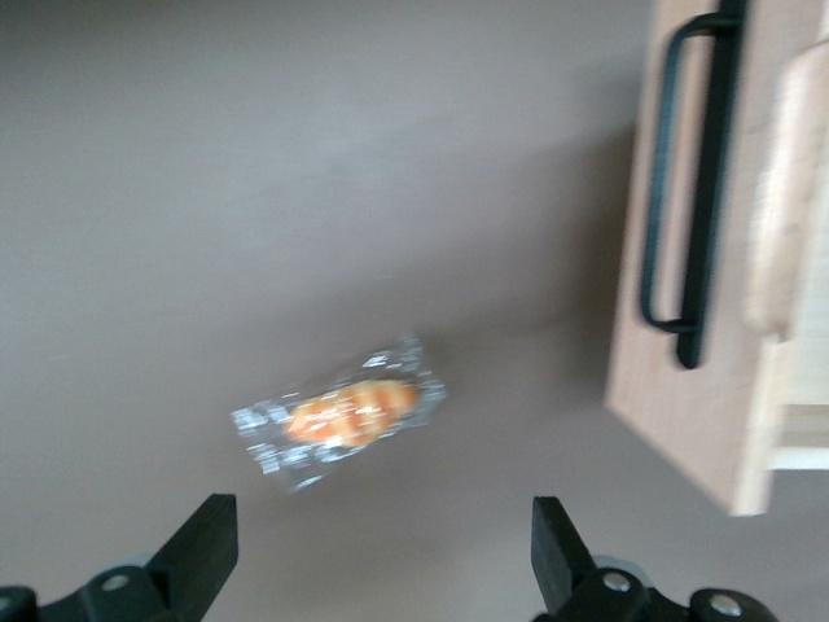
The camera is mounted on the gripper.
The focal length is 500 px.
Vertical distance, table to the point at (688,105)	0.200 metres
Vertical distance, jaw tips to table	0.358 metres
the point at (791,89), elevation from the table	0.267 metres
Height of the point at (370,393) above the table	0.018 metres
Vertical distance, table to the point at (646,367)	0.181 metres
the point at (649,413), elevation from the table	0.189 metres
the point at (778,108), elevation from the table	0.263 metres
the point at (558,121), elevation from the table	0.000 metres
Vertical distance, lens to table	0.507 metres
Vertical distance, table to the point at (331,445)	0.015 metres
